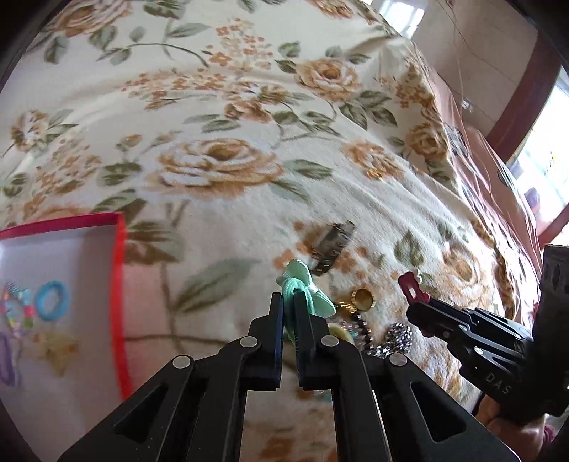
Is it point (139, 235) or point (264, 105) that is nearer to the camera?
point (139, 235)

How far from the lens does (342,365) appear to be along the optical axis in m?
0.066

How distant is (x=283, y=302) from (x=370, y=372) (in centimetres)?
6.1

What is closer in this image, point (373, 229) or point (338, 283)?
point (338, 283)

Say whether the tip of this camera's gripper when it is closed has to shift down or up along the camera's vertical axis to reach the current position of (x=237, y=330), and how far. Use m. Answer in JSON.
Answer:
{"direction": "down", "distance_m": 0.030}

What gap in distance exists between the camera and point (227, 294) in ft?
0.542

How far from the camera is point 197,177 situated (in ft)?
0.712

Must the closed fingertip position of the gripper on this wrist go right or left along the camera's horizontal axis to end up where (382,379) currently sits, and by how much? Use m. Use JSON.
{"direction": "right", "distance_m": 0.035}

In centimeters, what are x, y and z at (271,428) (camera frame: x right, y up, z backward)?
(-1.2, -12.6, -10.9)

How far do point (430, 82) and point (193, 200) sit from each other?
32.54 inches

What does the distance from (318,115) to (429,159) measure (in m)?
0.321

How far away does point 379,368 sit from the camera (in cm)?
6.8

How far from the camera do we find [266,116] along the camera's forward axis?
0.338 metres

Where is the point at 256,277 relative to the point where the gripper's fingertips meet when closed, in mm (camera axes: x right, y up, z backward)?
(-26, 7, -49)

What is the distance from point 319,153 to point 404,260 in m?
0.197

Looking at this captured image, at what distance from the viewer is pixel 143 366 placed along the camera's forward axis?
0.113m

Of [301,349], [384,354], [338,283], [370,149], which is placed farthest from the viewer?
[370,149]

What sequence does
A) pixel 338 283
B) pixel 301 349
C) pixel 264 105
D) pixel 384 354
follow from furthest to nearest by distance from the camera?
pixel 264 105, pixel 338 283, pixel 384 354, pixel 301 349

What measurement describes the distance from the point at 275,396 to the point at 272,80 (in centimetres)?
53.1

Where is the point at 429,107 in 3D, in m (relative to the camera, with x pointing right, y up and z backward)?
(0.409, 0.396, -0.446)

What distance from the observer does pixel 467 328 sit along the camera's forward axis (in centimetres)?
10.9

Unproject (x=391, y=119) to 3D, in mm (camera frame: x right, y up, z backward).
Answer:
(276, 334, -477)

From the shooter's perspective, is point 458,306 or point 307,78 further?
point 307,78

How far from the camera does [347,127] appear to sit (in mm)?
420

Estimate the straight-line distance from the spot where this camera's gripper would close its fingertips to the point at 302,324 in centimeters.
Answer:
3.9

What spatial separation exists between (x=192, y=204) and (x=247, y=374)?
6.95 inches

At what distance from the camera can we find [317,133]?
35.4 cm
